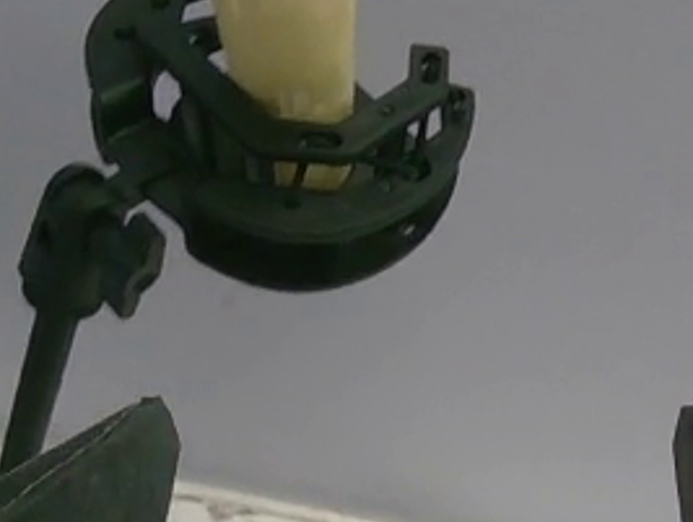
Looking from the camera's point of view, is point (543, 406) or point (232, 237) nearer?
point (232, 237)

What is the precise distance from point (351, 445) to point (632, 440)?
0.483 ft

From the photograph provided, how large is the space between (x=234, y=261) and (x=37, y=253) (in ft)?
0.158

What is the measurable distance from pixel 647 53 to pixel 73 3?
20.9cm

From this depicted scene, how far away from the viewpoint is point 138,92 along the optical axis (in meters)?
0.274

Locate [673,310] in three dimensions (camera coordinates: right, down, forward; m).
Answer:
(0.152, 0.023, 0.459)

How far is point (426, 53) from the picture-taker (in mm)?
269

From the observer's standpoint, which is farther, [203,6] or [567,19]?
[567,19]

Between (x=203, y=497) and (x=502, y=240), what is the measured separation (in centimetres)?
21.9

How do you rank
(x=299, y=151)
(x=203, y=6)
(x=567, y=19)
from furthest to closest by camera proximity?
(x=567, y=19), (x=203, y=6), (x=299, y=151)

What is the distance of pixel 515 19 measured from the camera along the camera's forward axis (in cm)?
37.1

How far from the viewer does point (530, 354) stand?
0.482 meters

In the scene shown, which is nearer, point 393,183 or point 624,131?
point 393,183

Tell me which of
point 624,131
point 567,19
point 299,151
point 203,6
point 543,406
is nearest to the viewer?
point 299,151

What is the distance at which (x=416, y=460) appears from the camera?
1.760 ft

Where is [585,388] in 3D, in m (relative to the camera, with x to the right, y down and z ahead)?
(0.119, 0.063, 0.495)

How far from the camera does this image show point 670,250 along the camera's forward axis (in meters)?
0.436

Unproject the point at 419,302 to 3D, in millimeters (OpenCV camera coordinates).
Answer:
(34, 19, 464)

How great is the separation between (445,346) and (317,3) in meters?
0.276

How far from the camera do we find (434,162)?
27.0 centimetres

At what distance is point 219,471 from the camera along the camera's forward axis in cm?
54.5

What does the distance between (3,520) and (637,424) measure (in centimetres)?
45.2

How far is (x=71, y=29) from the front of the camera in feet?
1.263
